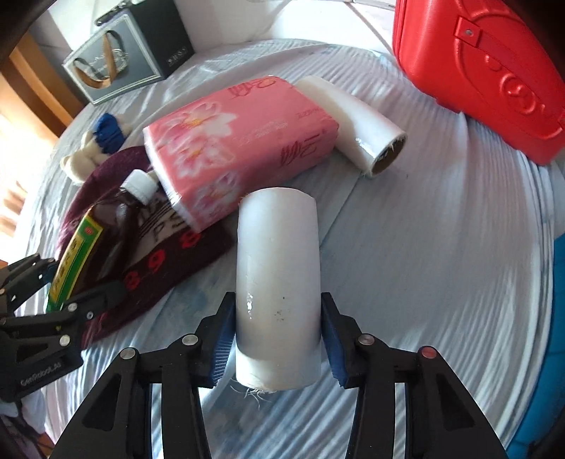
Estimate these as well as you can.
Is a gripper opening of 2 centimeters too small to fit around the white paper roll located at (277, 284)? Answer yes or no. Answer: Yes.
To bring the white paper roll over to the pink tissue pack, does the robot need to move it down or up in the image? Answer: up
